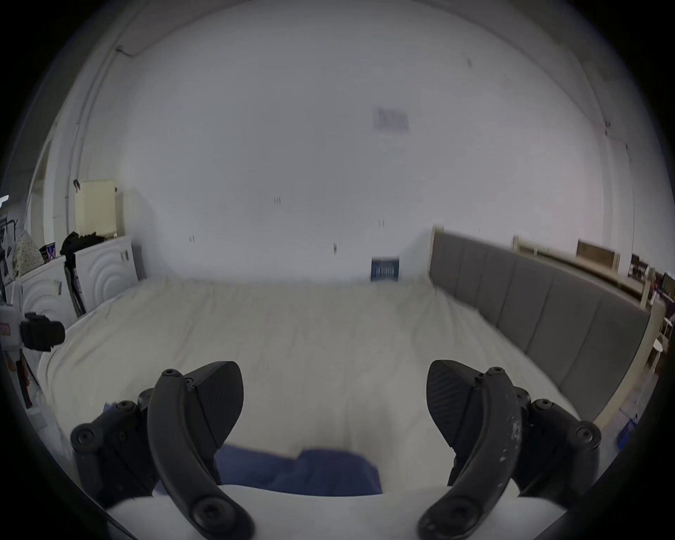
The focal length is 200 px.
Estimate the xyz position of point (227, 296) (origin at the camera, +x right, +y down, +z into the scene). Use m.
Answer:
(-0.544, 0.126, 0.891)

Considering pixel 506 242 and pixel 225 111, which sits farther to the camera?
pixel 506 242

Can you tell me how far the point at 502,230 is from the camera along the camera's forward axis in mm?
1167

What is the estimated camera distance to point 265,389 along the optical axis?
40.3cm

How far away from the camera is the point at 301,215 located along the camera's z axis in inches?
44.03

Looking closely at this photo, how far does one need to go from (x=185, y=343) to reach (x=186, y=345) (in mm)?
13

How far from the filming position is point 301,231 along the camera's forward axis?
1.144 metres

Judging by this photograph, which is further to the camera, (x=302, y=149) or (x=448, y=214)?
(x=448, y=214)

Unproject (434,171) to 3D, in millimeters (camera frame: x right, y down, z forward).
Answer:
(606, -620, 1059)

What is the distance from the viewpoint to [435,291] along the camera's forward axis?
3.048 feet

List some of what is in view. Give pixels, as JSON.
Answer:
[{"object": "grey padded headboard", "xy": [547, 313]}]

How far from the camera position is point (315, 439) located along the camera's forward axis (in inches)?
11.51

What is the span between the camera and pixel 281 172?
1.039m

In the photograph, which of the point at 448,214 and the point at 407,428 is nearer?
the point at 407,428

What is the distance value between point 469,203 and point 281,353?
1.396 meters

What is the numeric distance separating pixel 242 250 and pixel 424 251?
115.4 centimetres

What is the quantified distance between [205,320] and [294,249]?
2.181ft

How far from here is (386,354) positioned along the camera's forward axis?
1.739 feet
